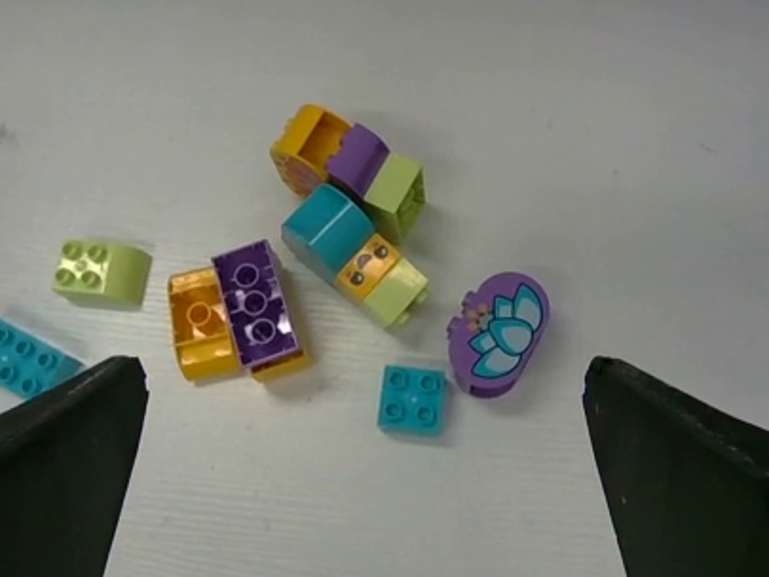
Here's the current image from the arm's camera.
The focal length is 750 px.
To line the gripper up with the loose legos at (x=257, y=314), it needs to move 2.1in left.
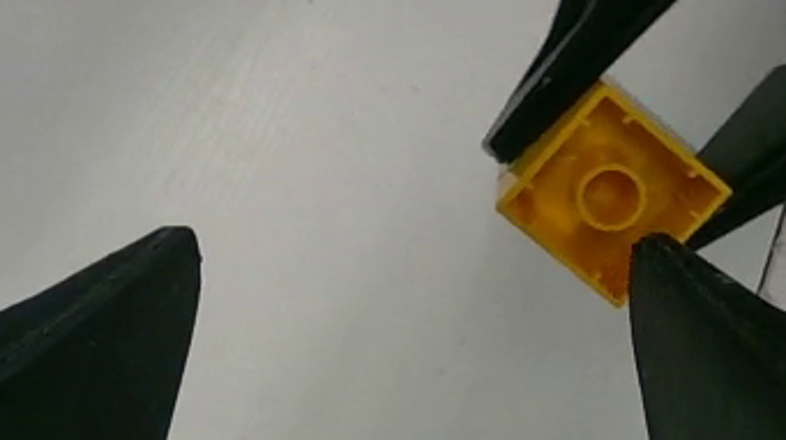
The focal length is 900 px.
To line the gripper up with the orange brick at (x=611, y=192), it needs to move 1.5in right.
